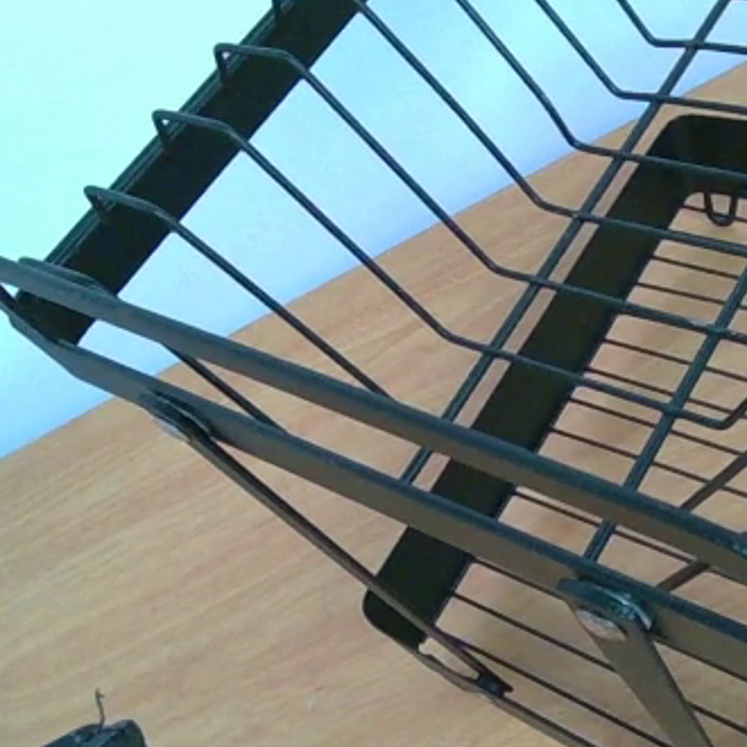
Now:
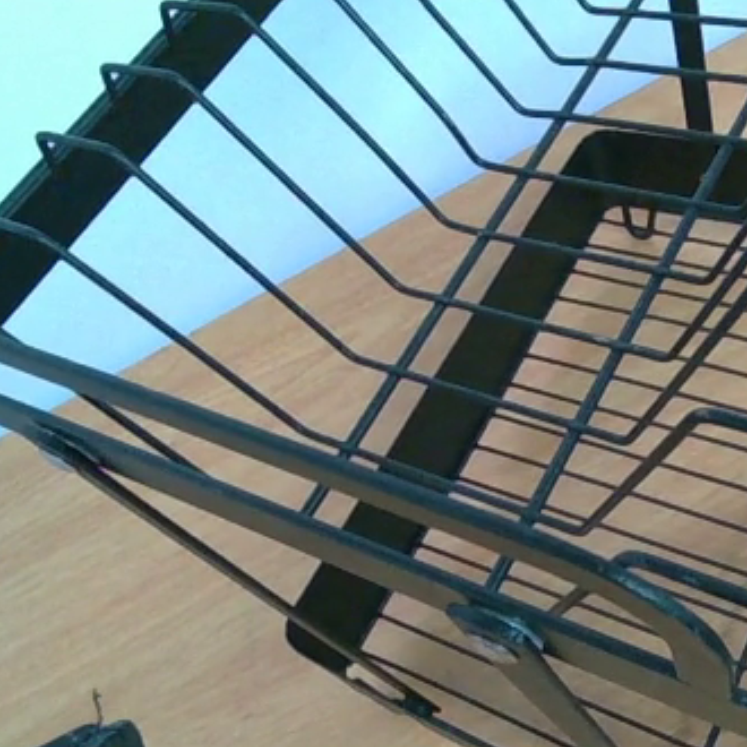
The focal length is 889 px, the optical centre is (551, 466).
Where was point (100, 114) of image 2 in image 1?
[211, 92]
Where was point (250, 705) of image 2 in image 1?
[323, 676]
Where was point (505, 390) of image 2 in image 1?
[584, 374]
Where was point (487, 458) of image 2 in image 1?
[563, 442]
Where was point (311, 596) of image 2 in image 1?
[391, 569]
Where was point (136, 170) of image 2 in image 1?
[246, 146]
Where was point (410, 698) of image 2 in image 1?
[483, 676]
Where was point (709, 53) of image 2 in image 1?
out of view
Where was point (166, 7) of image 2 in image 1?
out of view
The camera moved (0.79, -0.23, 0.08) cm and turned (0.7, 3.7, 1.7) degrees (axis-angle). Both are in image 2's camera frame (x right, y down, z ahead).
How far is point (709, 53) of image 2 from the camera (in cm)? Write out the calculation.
Same point in image 1: out of view, so can't triangulate
Depth ≈ 53.8 cm
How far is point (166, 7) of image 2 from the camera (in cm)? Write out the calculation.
Same point in image 1: out of view, so can't triangulate
Depth ≈ 21.1 cm
